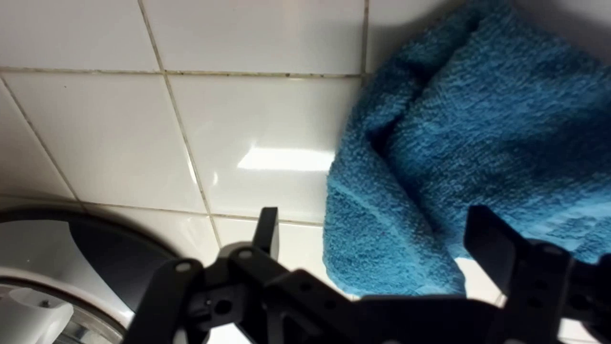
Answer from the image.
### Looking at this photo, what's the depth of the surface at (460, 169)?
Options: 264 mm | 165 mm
165 mm

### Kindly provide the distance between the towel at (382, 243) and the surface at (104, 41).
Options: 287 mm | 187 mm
187 mm

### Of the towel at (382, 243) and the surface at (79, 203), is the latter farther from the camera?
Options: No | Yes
Yes

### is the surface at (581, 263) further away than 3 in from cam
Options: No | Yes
Yes

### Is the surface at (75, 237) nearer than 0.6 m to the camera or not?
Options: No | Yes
Yes

